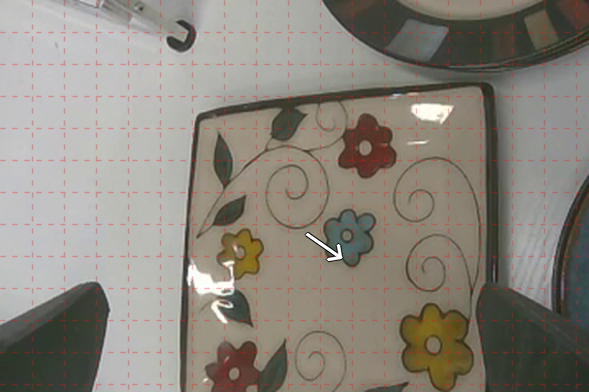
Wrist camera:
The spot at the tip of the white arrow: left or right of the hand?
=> right
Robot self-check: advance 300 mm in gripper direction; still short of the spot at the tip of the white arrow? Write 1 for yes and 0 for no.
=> 0
